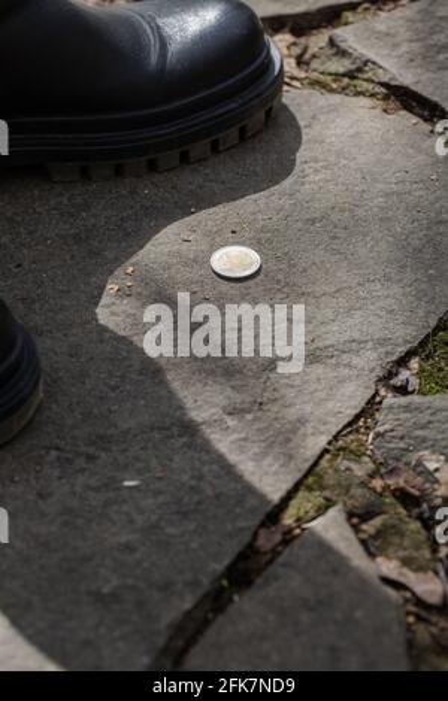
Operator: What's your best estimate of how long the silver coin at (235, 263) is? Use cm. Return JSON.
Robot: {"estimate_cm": 2.5}
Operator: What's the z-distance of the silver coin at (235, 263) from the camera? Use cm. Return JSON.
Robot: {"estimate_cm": 81.0}
